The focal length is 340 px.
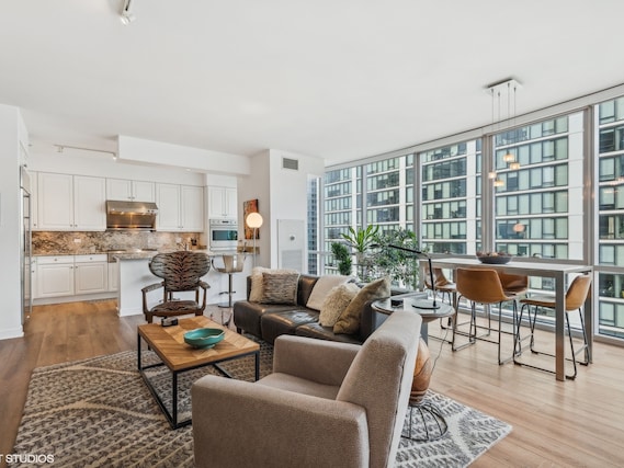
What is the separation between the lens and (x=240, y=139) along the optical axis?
532 cm

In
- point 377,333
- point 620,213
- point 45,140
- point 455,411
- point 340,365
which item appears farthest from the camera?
point 45,140

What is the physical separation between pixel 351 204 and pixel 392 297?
13.8 feet

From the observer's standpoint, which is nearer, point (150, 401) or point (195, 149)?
point (150, 401)

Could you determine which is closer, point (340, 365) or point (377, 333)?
point (377, 333)

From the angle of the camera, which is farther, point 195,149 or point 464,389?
point 195,149

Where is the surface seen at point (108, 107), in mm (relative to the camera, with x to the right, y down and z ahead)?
(-2394, -1482, 3985)

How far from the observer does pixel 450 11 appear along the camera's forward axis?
233 cm

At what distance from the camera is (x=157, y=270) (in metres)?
4.16

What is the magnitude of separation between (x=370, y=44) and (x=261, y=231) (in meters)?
3.93

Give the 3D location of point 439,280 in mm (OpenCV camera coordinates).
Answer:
(1615, 584, 4268)

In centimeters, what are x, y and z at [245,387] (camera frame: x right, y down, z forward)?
(-27, 62, 137)

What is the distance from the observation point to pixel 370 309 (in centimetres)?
256

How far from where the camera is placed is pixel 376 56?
290 cm

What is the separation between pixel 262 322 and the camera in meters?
3.36

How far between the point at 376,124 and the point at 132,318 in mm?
4417

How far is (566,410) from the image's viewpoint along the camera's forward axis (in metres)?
2.27

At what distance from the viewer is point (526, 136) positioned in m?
4.34

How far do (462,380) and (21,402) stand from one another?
3.30m

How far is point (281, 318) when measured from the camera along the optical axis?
3.20 m

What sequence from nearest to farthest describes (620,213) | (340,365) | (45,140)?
(340,365) → (620,213) → (45,140)

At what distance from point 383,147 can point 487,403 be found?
435 cm

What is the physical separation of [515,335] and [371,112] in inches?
117
